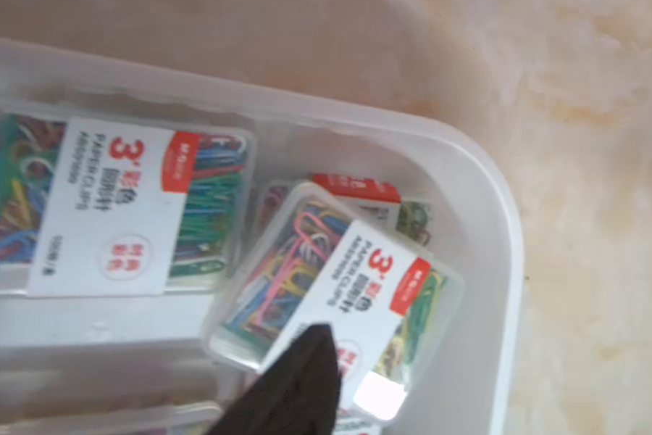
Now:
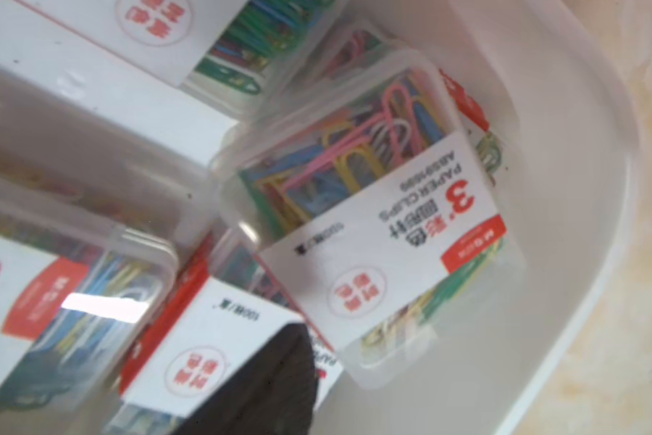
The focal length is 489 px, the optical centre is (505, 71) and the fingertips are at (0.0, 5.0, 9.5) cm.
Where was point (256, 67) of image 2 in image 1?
[215, 250]
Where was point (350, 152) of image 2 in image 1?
[291, 273]
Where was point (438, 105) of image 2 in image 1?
[337, 210]
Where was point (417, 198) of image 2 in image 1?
[349, 278]
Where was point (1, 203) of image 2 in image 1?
[85, 431]
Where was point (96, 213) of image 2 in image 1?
[152, 407]
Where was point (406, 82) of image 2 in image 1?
[310, 207]
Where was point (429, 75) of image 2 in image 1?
[319, 196]
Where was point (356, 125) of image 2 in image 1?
[285, 255]
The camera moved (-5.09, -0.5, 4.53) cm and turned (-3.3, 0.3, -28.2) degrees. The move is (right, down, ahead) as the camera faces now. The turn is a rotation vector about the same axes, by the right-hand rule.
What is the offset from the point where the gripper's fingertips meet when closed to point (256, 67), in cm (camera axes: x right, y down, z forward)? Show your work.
Same point in image 1: (215, 250)
Lens distortion: small
With the camera's turn undone = (215, 250) rotated by (3.3, -0.3, 28.2) degrees = (171, 64)
Parallax in x = 171 - 256 = -85 px
Pixels from centre = 171 - 505 = -334 px
Depth = (focal length × move right - pixels from centre × move ahead) / parallax = (489 × (-5.09) - (-334) × 4.53) / (-85) = (-2489.01 - (-1513.02)) / (-85) = -975.99 / (-85) = 11.5 cm
Right of the camera = (x - centre x) × depth / focal length = (256 - 505) × 11.5 / 489 = -5.9 cm
Down from the camera = (y - centre y) × depth / focal length = (67 - 71) × 11.5 / 489 = -0.1 cm
Offset = (right, down, depth) - fingertips = (-5.9, -0.1, 11.5) - (0.0, 5.0, 9.5) = (-5.9, -5.1, 2.0) cm
Between the fingers? no
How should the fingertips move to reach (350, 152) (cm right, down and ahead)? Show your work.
Same point in image 1: (291, 273)
Lens distortion: small
With the camera's turn undone = (291, 273) rotated by (3.3, -0.3, 28.2) degrees = (229, 119)
Parallax in x = 229 - 350 = -121 px
Pixels from centre = 229 - 505 = -276 px
Depth = (focal length × move right - pixels from centre × move ahead) / parallax = (489 × (-5.09) - (-276) × 4.53) / (-121) = (-2489.01 - (-1250.28)) / (-121) = -1238.73 / (-121) = 10.2 cm
Right of the camera = (x - centre x) × depth / focal length = (350 - 505) × 10.2 / 489 = -3.2 cm
Down from the camera = (y - centre y) × depth / focal length = (152 - 71) × 10.2 / 489 = 1.7 cm
Offset = (right, down, depth) - fingertips = (-3.2, 1.7, 10.2) - (0.0, 5.0, 9.5) = (-3.2, -3.3, 0.7) cm
Between the fingers? no
